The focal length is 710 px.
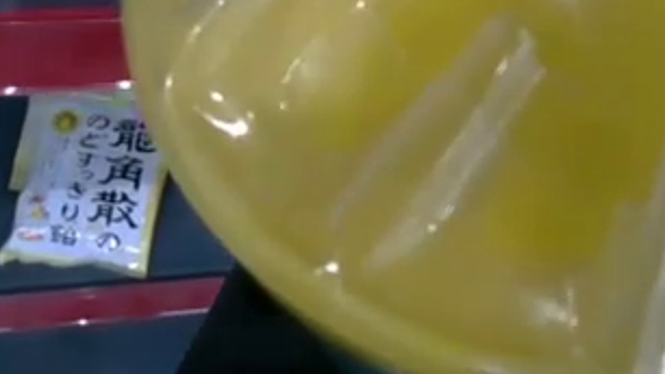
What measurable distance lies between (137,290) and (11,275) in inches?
4.37

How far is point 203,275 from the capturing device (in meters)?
0.698

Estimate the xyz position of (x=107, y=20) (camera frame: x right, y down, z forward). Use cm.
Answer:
(-9.2, -7.0, 30.9)

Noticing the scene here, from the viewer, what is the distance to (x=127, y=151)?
714mm

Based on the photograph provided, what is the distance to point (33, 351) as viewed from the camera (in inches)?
42.25

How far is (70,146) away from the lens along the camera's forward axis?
71.4cm

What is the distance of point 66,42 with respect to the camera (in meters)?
0.317

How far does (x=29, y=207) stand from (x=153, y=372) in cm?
43.6

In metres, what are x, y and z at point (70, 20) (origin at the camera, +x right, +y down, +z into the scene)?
(-0.107, -0.069, 0.310)

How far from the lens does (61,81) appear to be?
1.086 ft

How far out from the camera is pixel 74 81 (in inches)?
13.02

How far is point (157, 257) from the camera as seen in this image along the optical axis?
70.1 centimetres

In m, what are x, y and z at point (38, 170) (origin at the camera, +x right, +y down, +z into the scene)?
(-0.268, -0.017, 0.707)

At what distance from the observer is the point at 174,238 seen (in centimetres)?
70.7
